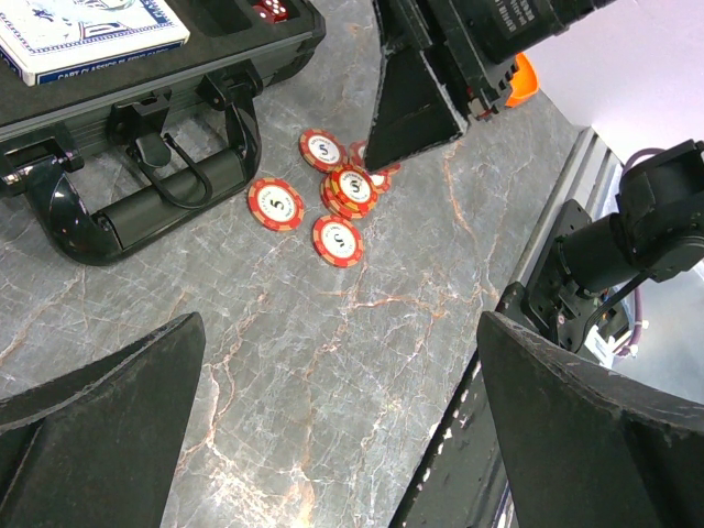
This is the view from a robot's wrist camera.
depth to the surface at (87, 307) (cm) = 22.8
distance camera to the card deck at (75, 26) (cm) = 21.8
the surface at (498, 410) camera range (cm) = 12.9
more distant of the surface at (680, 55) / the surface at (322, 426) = surface at (680, 55)
